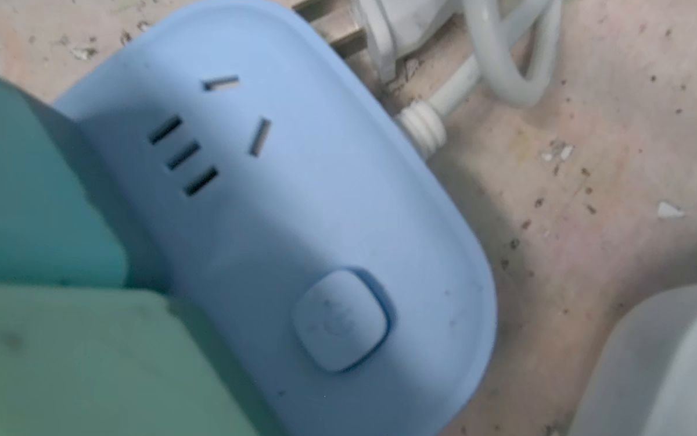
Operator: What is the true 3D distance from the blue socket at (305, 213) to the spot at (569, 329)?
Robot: About 7.0 centimeters
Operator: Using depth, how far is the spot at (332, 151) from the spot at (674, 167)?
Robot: About 9.0 centimeters
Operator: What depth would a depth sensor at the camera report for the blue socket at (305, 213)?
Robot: About 7.8 centimeters
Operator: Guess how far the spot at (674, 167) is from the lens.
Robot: About 9.7 centimeters
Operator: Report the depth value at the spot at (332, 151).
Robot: About 8.1 centimeters
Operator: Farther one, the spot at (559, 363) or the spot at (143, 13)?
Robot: The spot at (143, 13)
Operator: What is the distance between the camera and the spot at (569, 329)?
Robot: About 9.1 centimeters
